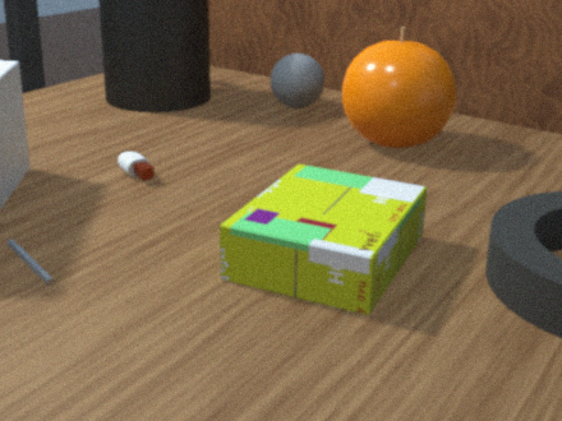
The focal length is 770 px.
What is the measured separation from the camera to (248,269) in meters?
0.35

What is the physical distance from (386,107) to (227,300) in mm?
200

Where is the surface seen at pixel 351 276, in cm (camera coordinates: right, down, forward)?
(3.0, 2.8, 32.9)

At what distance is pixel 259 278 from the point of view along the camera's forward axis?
0.35 metres

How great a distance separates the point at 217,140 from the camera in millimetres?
536

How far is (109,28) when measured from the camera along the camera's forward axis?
22.80 inches

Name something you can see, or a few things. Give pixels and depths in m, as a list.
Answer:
- mug [155, 28]: 0.567 m
- plug [136, 165]: 0.466 m

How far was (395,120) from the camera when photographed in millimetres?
491

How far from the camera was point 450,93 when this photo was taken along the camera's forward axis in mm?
499

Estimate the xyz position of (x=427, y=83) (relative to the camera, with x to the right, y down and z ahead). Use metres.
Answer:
(0.094, -0.081, 0.486)

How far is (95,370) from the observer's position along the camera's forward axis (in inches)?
11.76

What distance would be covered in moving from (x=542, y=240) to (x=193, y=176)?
21.0 centimetres

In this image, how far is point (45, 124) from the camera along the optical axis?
1.849 feet
